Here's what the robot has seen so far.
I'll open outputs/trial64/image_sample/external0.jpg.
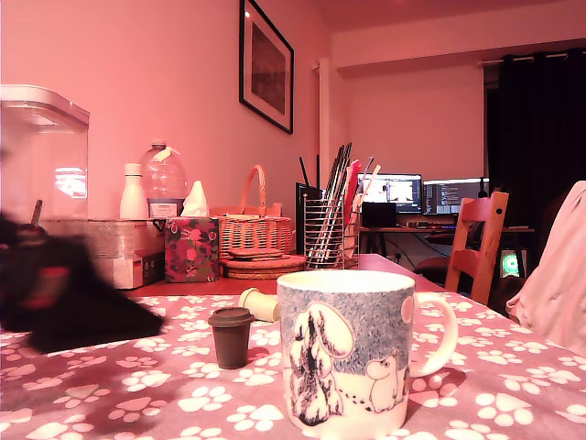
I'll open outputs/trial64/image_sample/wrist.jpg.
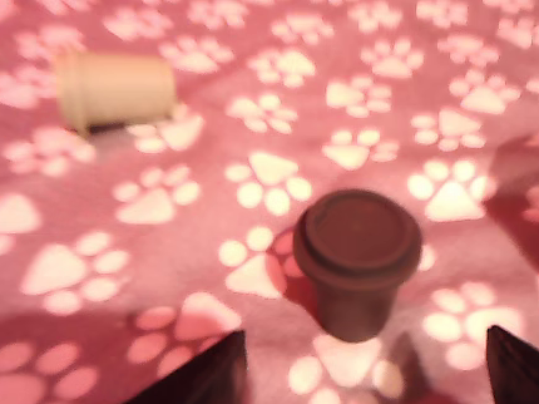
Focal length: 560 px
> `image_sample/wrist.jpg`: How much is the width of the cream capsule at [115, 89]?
about 2.9 centimeters
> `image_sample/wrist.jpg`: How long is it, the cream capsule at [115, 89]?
about 4.5 centimeters
